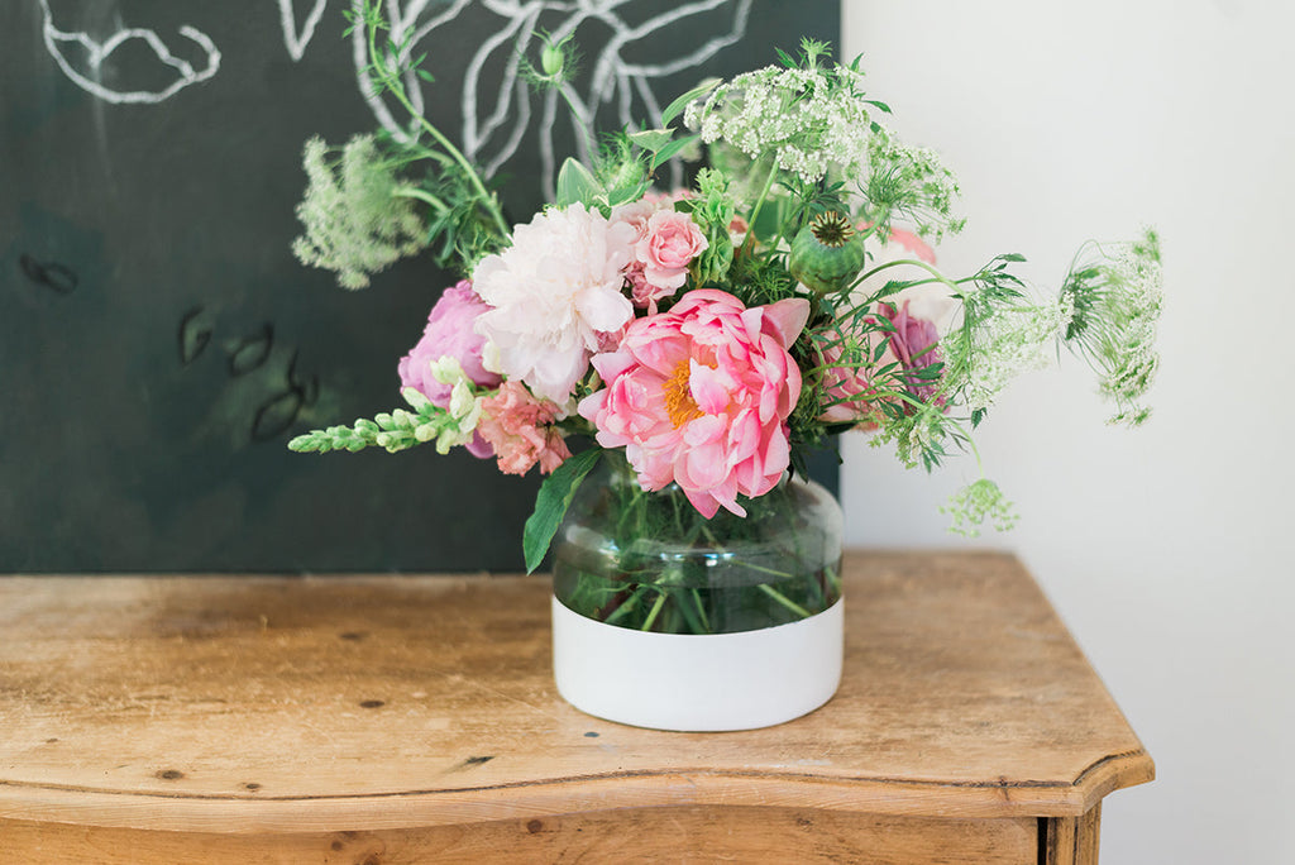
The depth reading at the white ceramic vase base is 0.820 meters.
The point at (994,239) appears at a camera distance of 1.075 meters.
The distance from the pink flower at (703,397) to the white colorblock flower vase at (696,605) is 0.159 meters.
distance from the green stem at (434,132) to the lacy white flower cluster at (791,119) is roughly 0.235 meters
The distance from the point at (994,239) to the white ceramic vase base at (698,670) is 0.461 meters.
